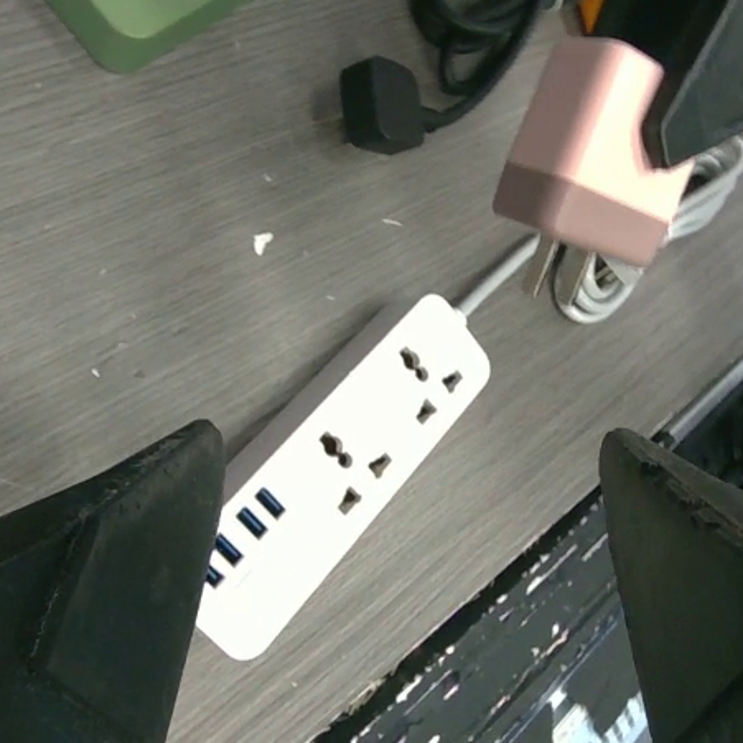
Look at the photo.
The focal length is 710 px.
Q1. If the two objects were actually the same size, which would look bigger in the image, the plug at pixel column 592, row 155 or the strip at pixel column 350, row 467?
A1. the plug

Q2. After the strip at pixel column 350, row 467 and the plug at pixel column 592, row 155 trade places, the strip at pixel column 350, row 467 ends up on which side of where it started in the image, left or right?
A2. right

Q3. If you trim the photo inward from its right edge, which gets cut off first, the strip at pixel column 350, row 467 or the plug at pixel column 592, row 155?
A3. the plug

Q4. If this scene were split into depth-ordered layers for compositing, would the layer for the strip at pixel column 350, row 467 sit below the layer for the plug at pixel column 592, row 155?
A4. yes

